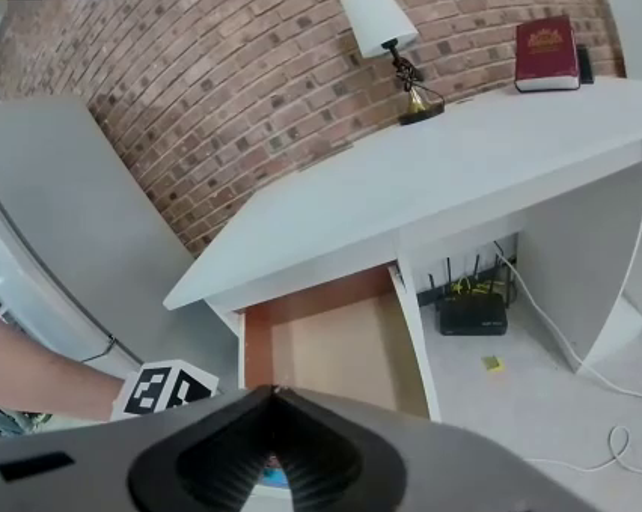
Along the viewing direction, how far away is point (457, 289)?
0.930 metres

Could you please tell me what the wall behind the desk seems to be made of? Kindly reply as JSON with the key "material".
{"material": "brick"}

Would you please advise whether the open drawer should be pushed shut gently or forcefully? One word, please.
Gently

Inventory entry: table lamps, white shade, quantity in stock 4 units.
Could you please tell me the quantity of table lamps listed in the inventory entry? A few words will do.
4 units

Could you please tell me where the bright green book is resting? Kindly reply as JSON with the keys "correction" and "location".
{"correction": "The book is dark red, not bright green", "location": "on top of the white desk"}

